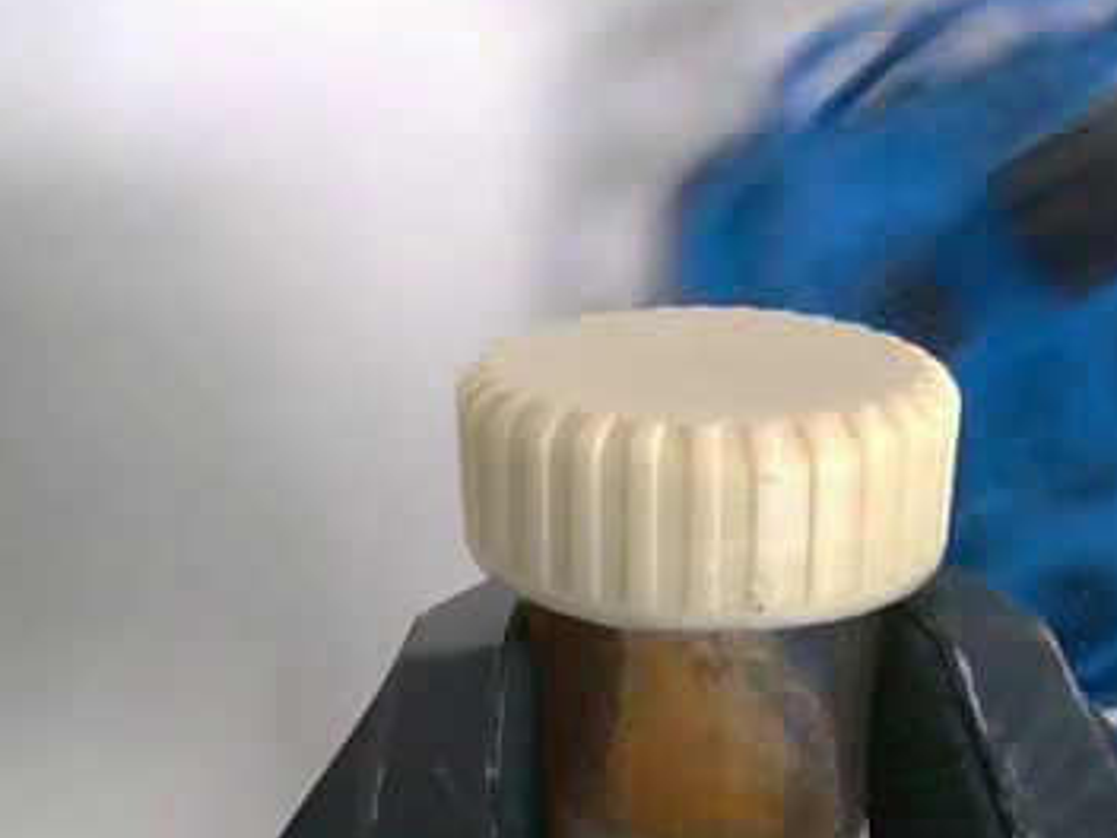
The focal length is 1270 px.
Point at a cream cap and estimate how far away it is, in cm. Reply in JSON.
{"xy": [712, 458], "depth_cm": 7.0}
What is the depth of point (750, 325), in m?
0.092
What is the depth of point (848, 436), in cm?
7.1
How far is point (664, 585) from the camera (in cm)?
7.2
